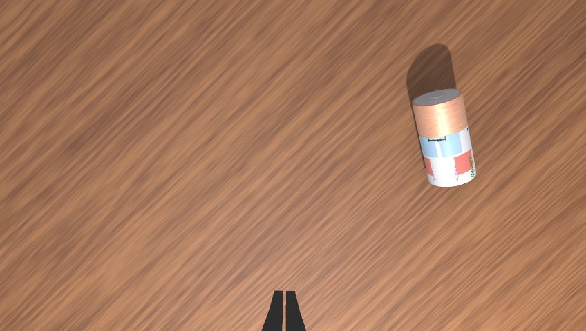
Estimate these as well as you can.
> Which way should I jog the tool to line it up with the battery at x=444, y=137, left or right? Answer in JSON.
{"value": "right"}
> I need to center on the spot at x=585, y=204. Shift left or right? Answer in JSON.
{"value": "right"}
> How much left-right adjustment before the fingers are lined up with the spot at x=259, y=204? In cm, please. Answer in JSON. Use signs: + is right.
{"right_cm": -1.9}
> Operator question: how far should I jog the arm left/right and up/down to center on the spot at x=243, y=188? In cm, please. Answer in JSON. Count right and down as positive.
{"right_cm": -3.0, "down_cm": -0.7}
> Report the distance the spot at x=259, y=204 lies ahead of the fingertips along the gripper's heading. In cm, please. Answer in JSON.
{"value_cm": 15.3}
